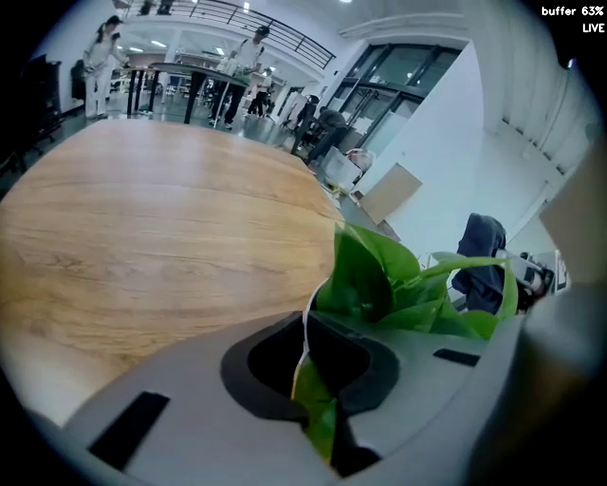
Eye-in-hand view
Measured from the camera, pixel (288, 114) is 4.10 meters away.
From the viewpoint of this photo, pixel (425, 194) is 1.81 meters away.
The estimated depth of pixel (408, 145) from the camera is 1.87 meters.
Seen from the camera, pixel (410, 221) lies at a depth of 2.04 meters.
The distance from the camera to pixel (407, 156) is 1.93 meters.
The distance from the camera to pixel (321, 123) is 1.89 meters.
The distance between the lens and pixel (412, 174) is 1.92 meters.
